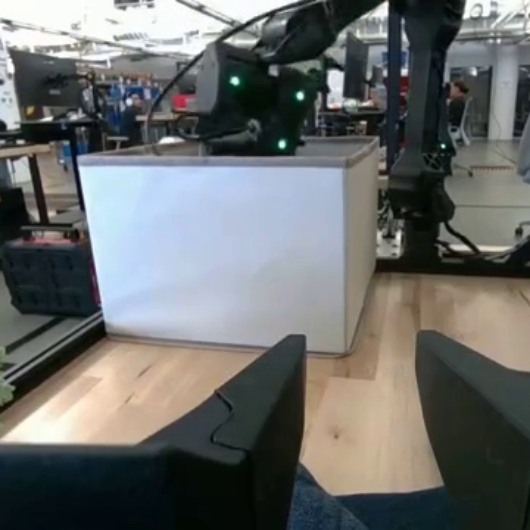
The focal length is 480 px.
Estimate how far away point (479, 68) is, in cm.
450.1
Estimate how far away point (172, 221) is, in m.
0.49
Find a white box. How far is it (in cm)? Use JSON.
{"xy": [233, 236], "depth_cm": 48.3}
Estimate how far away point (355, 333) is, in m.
0.56
